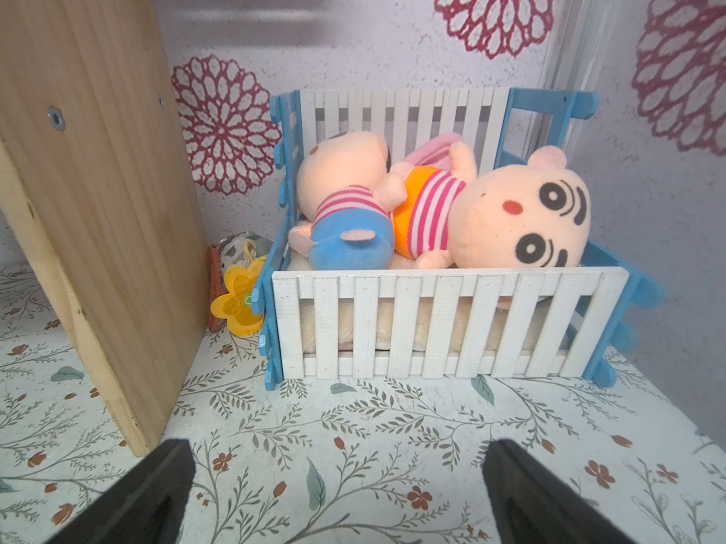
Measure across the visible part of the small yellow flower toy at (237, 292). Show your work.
Actual size ~ 7.1 cm
Endpoints: (237, 335), (238, 265)
Size in pixels = sqrt((238 - 237)**2 + (335 - 265)**2) = 70 px
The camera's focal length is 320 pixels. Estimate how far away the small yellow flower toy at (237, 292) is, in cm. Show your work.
Distance from the camera = focal length * actual size / size in pixels = 320 * 7.1 / 70 = 32.5 cm
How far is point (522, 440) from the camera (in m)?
0.240
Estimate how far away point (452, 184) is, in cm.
30.1
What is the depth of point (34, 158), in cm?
14.4
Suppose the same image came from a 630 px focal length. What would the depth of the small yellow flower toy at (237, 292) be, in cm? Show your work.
Distance from the camera = focal length * actual size / size in pixels = 630 * 7.1 / 70 = 63.9 cm
